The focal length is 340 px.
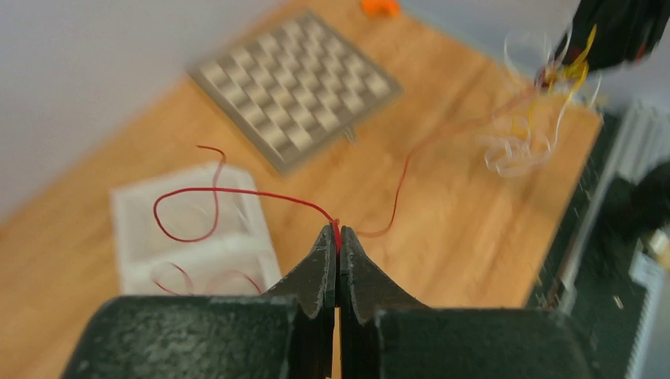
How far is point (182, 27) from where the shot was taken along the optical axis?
1.909 ft

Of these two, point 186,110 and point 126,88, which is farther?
point 186,110

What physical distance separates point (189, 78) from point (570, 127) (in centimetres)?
74.3

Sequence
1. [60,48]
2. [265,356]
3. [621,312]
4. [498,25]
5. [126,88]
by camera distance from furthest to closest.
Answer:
[498,25], [126,88], [621,312], [60,48], [265,356]

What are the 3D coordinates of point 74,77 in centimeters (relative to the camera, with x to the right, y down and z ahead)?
(-38.0, -16.4, 48.1)

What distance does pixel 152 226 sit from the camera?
51.4 cm

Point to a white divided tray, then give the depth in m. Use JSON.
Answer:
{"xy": [138, 205], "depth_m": 0.474}

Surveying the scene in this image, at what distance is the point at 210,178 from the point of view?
493mm

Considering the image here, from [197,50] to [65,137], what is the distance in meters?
0.266

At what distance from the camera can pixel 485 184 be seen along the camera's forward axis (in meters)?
0.591

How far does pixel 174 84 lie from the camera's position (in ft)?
2.078

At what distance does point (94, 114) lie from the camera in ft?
1.760

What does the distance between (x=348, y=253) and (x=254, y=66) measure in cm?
61.2

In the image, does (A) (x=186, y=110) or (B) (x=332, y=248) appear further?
(A) (x=186, y=110)

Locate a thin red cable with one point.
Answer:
[232,190]

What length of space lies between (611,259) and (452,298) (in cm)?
27.3

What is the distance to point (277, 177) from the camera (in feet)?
1.865

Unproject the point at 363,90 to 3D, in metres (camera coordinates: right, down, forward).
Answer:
(0.041, -0.189, 0.633)

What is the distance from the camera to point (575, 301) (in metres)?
0.509
